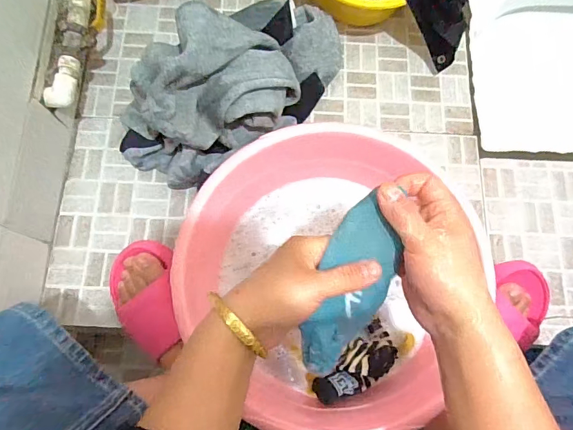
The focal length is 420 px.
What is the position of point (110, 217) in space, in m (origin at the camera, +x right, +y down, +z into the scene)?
(-0.243, 0.003, 0.576)

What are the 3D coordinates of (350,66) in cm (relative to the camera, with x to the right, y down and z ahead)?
(9.8, -22.5, 63.8)

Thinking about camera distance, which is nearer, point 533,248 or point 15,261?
point 15,261

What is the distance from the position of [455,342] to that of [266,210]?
0.325 m

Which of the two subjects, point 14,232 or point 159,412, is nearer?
point 159,412

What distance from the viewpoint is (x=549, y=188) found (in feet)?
1.958

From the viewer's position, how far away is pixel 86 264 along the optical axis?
0.558 meters

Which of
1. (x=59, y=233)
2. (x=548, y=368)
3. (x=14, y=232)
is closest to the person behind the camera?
(x=548, y=368)

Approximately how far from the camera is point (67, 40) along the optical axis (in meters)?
0.525

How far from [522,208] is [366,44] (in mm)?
334

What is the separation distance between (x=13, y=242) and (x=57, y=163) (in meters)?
0.129

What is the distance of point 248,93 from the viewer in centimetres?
46.5

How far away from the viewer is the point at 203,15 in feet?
1.483

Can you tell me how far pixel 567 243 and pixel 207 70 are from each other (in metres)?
0.536

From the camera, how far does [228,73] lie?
1.566 feet

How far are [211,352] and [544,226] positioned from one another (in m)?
0.522

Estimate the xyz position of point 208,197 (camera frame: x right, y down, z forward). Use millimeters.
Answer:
(-86, -20, 461)

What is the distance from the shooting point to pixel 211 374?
0.924 ft

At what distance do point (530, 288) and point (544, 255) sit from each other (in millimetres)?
109

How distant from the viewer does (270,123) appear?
50.4cm

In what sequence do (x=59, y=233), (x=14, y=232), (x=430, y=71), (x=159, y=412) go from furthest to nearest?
(x=430, y=71) → (x=59, y=233) → (x=14, y=232) → (x=159, y=412)

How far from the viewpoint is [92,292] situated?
0.553m
